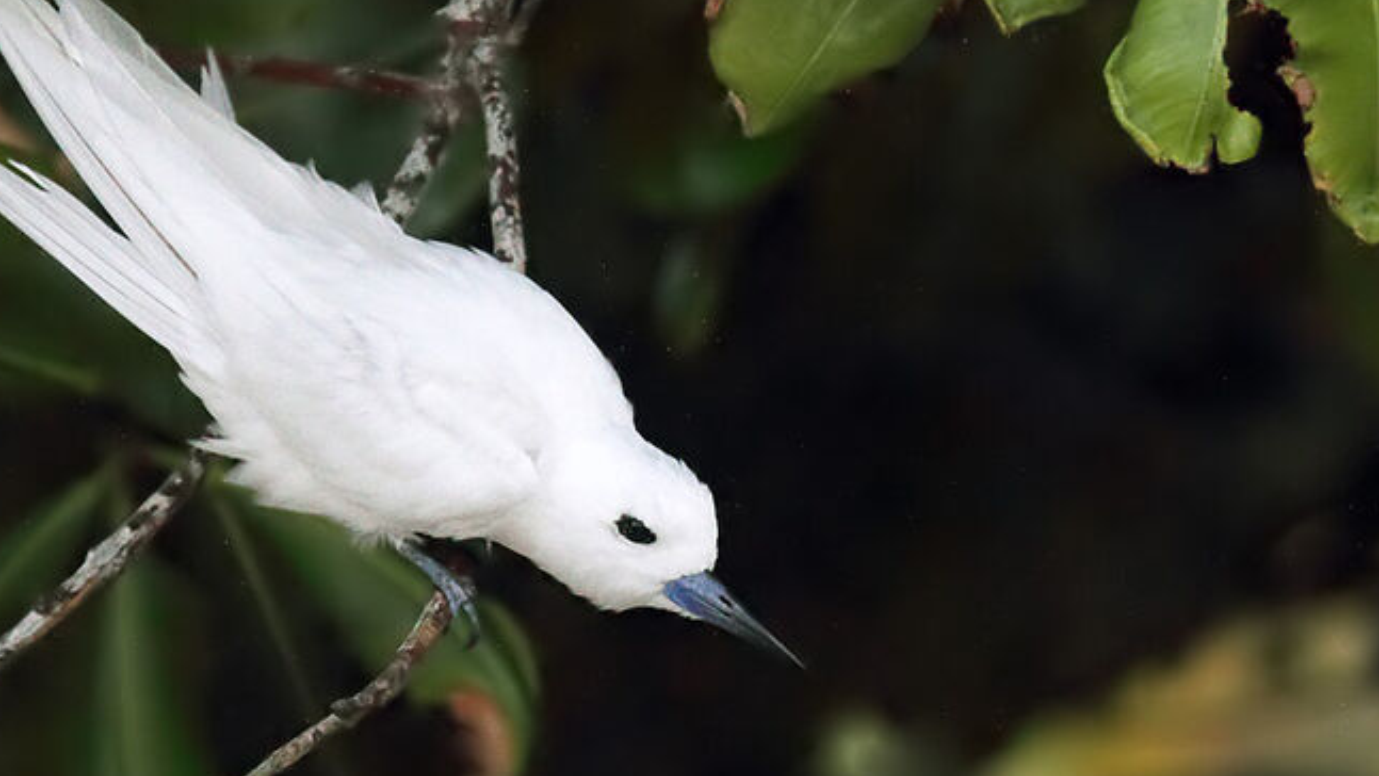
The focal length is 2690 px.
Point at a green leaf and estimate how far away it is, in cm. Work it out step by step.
Position in the image: (391, 612)
Edges: (233, 493), (531, 738)
Apparent size = √((531 - 233)² + (738 - 493)²) = 386 px
Physical size ≈ 11.4 cm
Distance from the camera = focal length · physical size / apparent size = 2690 · 11.4 / 386 = 79.4 cm
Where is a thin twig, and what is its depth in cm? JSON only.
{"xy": [333, 717], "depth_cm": 64.2}
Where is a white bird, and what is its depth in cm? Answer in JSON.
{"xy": [335, 322], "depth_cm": 64.2}
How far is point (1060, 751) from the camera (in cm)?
86.3
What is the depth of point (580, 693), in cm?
86.0
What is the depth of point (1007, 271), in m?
0.846
